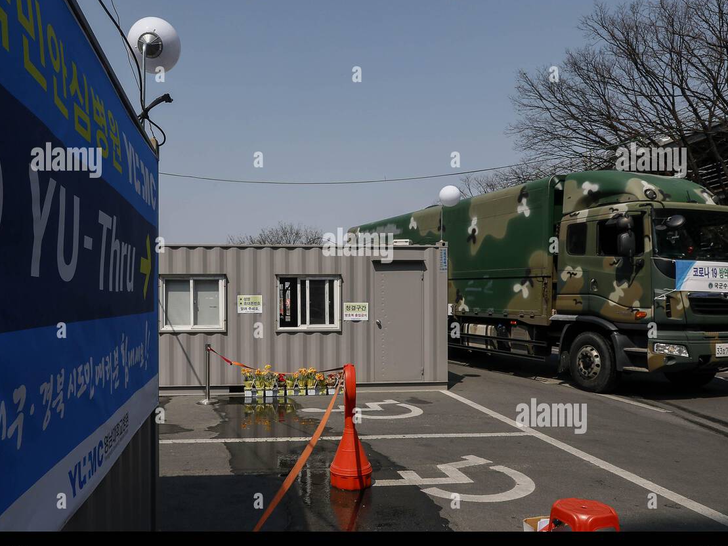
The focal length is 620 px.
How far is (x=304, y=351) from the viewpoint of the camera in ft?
41.4

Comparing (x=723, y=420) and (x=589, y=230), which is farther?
(x=589, y=230)

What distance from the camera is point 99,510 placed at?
2486 millimetres

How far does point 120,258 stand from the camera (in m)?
2.91

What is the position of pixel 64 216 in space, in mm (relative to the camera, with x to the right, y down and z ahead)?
(-990, -185, 2020)

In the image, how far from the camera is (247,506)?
225 inches

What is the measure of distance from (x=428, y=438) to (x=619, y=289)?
5356 millimetres

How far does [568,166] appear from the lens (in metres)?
25.6

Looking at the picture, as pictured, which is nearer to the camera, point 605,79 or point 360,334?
point 360,334

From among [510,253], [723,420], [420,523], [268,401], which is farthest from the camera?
[510,253]

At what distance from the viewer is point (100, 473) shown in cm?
247

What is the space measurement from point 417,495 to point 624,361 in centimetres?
704

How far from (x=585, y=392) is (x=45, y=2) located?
12.3m

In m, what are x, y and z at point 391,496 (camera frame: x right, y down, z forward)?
(0.27, 2.19, 6.01)

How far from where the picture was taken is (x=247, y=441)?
8308mm

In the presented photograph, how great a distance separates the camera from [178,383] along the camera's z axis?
40.4ft

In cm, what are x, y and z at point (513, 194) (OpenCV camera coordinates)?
(351, -184, 1452)

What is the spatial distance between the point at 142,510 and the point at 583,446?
6.18 m

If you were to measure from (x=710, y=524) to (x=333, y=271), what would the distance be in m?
8.63

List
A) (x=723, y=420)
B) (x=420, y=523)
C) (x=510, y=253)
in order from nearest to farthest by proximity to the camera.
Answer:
1. (x=420, y=523)
2. (x=723, y=420)
3. (x=510, y=253)

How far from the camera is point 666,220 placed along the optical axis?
11006 millimetres

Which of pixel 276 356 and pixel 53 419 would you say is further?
pixel 276 356

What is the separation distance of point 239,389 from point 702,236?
371 inches
